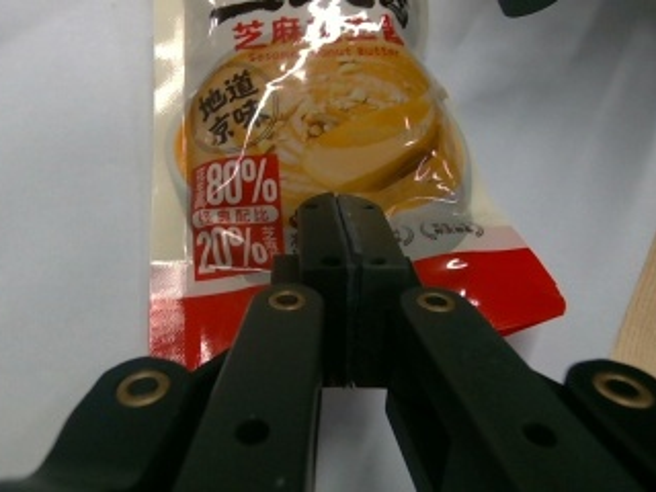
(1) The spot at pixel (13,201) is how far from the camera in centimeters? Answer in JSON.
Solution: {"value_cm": 10.4}
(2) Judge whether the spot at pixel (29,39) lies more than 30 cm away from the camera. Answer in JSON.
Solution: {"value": false}
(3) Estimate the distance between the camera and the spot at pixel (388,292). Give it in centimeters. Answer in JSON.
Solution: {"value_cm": 7.8}
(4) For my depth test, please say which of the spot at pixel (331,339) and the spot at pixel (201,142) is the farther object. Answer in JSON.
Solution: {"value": "spot at pixel (201,142)"}
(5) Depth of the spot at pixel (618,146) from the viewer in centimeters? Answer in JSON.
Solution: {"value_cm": 15.6}
